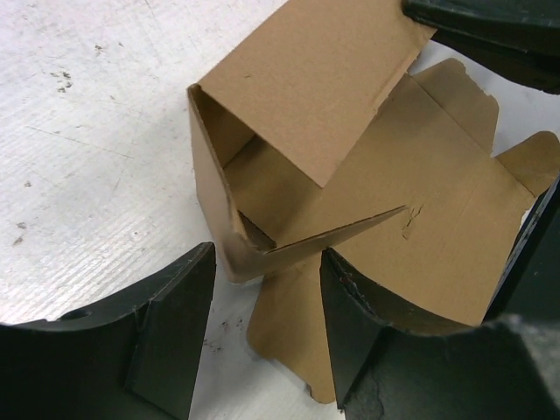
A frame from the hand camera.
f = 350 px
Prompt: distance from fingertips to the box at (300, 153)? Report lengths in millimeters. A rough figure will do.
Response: 59 millimeters

